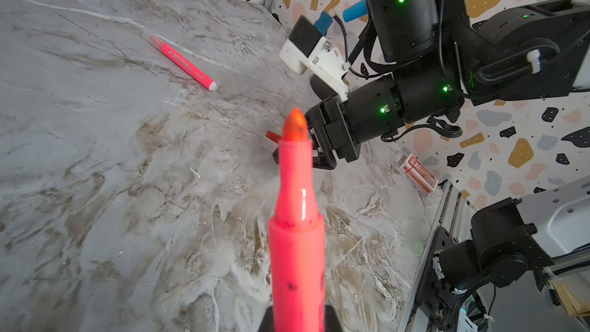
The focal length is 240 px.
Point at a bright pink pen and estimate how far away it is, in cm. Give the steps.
Pixel: (155, 40)
Edges: (143, 30), (216, 89)
Apparent span = √((216 − 143)² + (89 − 30)²) = 94 px
Real span ≈ 14.6 cm
Depth = focal length × real span ÷ apparent span = 240 × 14.6 ÷ 94 = 37.3 cm
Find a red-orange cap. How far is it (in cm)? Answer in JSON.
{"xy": [290, 130], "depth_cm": 5.8}
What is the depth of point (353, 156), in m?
0.252
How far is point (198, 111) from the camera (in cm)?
34.5
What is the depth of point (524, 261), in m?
0.302
